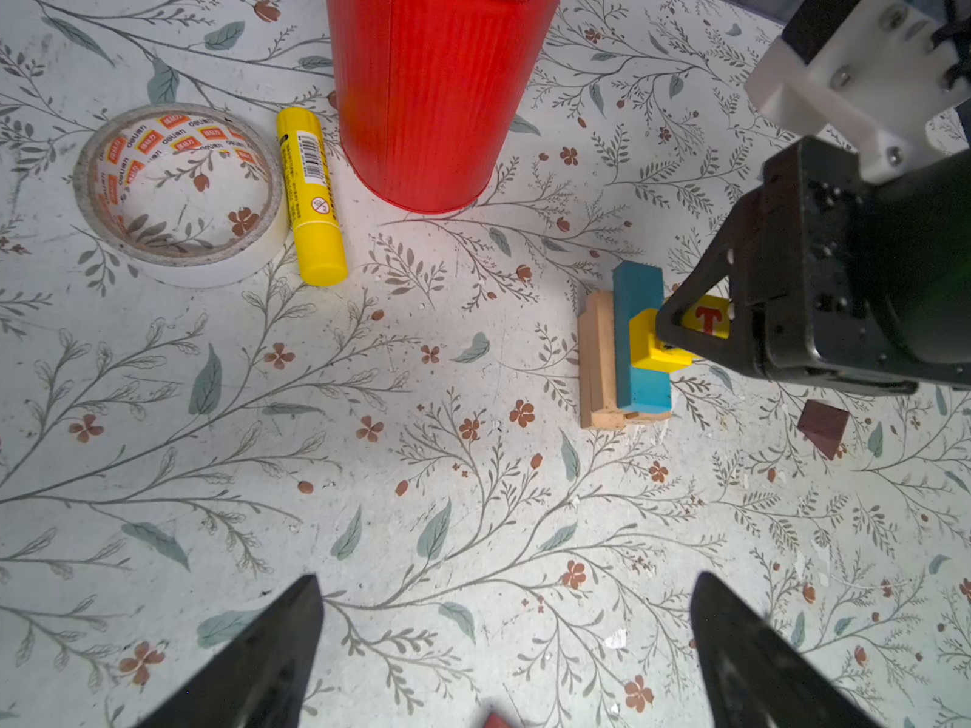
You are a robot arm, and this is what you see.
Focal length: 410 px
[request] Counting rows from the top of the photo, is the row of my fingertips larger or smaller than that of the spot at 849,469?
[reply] The row number is larger for the fingertips.
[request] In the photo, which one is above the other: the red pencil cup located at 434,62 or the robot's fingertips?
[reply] The red pencil cup located at 434,62 appears above the robot's fingertips in the photo.
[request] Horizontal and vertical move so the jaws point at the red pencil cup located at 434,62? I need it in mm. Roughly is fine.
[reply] The alignment correction needed for the red pencil cup located at 434,62 in the gripper's frame is 29mm to the left and 118mm up.
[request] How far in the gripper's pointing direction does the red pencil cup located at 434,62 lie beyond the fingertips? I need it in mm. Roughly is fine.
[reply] Projected onto the approach axis, the distance from the fingertips to the red pencil cup located at 434,62 comes to 156mm.
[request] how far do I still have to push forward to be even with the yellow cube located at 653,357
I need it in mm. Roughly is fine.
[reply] The along-axis distance from the fingertips to the yellow cube located at 653,357 works out to 146mm.
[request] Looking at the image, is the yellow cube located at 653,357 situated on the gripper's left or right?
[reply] Compared with the jaws, the yellow cube located at 653,357 is off to the right.
